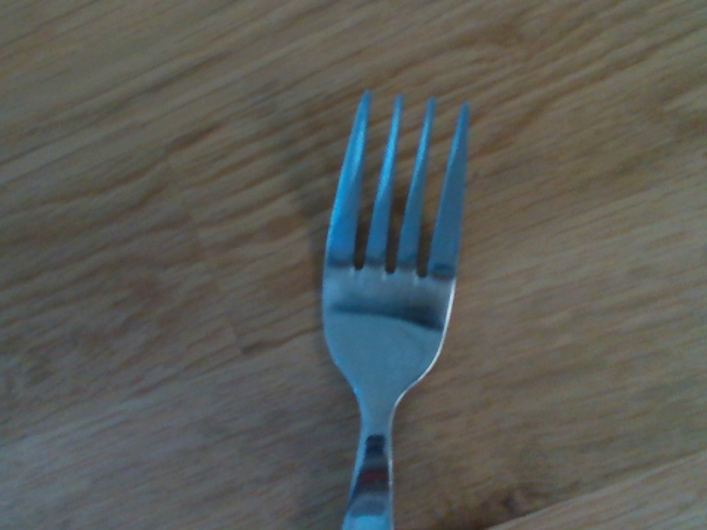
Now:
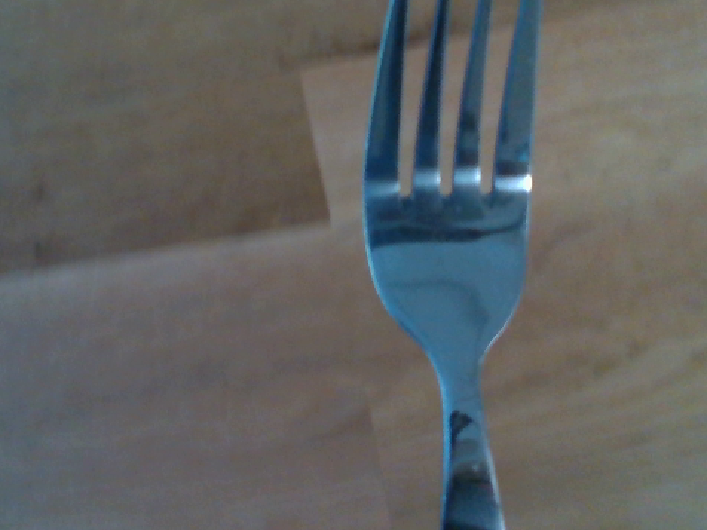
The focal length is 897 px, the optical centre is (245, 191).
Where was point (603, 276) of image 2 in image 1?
out of view
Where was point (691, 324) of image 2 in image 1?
out of view
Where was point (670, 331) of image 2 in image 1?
out of view
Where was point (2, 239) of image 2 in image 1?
out of view
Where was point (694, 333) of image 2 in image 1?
out of view
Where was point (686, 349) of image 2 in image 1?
out of view
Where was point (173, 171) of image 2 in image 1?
out of view
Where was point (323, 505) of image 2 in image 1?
out of view
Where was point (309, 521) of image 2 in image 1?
out of view
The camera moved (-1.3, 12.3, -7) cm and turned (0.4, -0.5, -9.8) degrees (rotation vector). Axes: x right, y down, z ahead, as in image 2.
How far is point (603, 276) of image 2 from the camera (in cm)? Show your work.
In image 1: out of view, so can't triangulate
Estimated depth ≈ 24.8 cm
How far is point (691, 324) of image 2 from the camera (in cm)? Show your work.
In image 1: out of view, so can't triangulate
Estimated depth ≈ 24.6 cm
